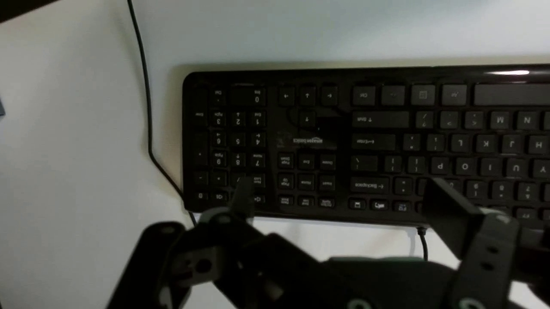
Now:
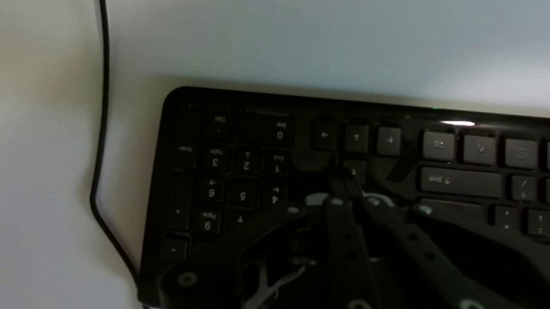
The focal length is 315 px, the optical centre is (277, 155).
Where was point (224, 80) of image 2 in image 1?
[220, 63]
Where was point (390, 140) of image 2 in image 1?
[330, 95]
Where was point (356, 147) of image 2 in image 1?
[308, 102]
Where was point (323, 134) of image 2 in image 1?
[285, 95]
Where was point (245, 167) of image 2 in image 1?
[237, 122]
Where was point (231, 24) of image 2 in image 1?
[219, 22]
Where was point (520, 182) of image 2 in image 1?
[422, 116]
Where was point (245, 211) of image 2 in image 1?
[240, 151]
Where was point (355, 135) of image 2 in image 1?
[307, 94]
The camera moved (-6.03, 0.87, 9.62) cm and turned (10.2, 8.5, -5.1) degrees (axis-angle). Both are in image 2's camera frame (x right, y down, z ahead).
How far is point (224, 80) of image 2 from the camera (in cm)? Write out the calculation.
Match in image 1: (220, 63)
Lens distortion: small
Without the rotation = (220, 63) rotated by (-10.2, -8.5, 5.1) degrees = (179, 113)
Shift in x = 179 - 224 = -45 px
Pixels from centre = 179 - 277 = -98 px
Depth = (focal length * move right - pixels from centre * move ahead) / shift = (315 * (-6.03) - (-98) * 9.62) / (-45) = (-1899.45 - (-942.76)) / (-45) = -956.69 / (-45) = 21.3 cm
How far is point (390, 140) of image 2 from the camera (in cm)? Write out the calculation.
Match in image 1: (330, 95)
Lens distortion: small
Without the rotation = (330, 95) rotated by (-10.2, -8.5, 5.1) degrees = (285, 155)
Shift in x = 285 - 390 = -105 px
Pixels from centre = 285 - 277 = 8 px
Depth = (focal length * move right - pixels from centre * move ahead) / shift = (315 * (-6.03) - 8 * 9.62) / (-105) = (-1899.45 - 76.96) / (-105) = -1976.41 / (-105) = 18.8 cm
